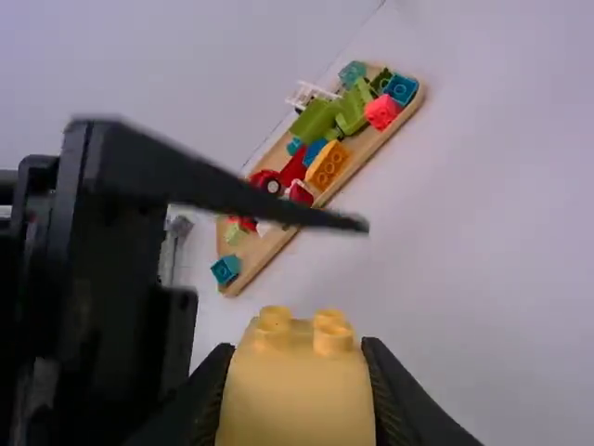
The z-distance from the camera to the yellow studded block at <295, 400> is 7.3 centimetres.
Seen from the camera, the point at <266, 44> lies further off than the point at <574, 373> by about 51.6 centimetres.
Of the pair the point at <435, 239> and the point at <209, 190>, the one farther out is the point at <435, 239>.
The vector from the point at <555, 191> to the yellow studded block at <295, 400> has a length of 24.9 centimetres.
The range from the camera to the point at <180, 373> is 15.1 centimetres.
